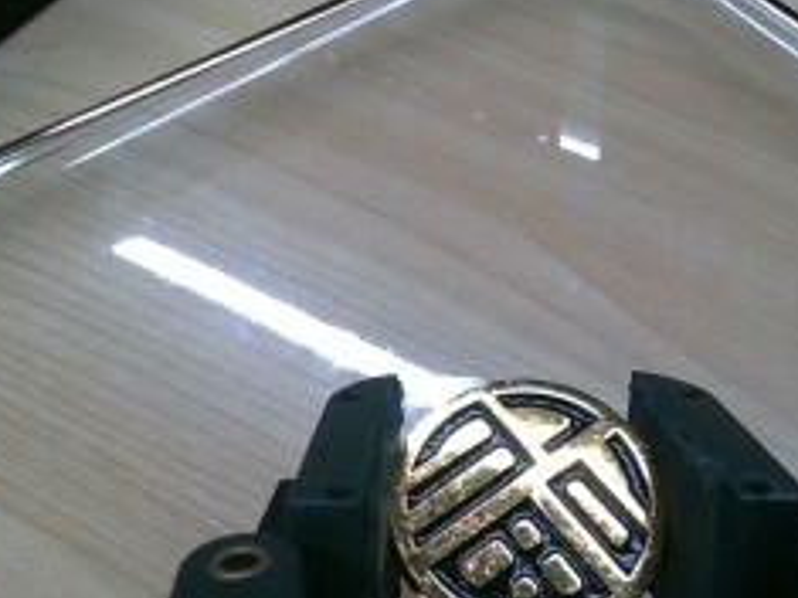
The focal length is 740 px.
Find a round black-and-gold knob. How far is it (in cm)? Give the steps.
Pixel: (528, 528)
Endpoints: (392, 513), (657, 513)
Size in the image = 657 - 392 = 265 px
Actual size ≈ 2.7 cm
Depth = focal length * actual size / size in the image = 740 * 2.7 / 265 = 7.5 cm
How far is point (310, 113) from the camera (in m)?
0.170
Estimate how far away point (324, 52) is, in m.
0.180
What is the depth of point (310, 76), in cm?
17.6
